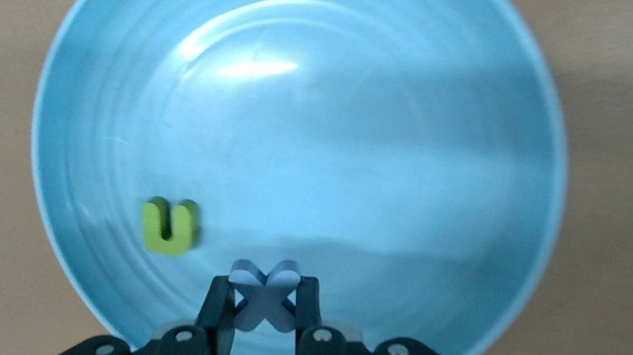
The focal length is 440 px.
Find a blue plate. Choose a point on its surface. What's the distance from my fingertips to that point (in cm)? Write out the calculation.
Where the fingertips would meet: at (263, 319), depth ≈ 16.4 cm
Blue plate: at (321, 102), depth ≈ 17.9 cm
Ahead = object depth - fingertip depth = 17.9 - 16.4 = 1.5 cm
Right of the fingertips ≈ 2.2 cm
Down from the fingertips ≈ -8.2 cm
Total distance = √(ahead² + right² + down²) = √(1.5² + 2.2² + (-8.2)²) = 8.6 cm
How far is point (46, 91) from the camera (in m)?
0.172
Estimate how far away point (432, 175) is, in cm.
17.7
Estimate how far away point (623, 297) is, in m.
0.179
